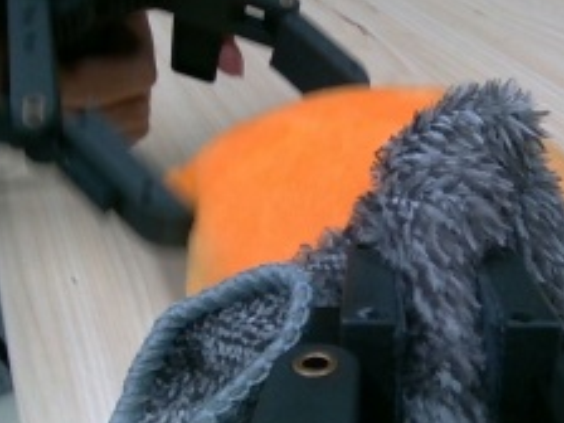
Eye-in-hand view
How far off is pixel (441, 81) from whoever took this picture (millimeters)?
334
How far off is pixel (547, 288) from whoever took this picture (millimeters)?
83
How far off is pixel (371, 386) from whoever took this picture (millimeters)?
70
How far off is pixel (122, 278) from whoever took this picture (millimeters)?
264
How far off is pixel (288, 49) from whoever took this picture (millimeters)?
203
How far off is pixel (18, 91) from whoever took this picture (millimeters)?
154
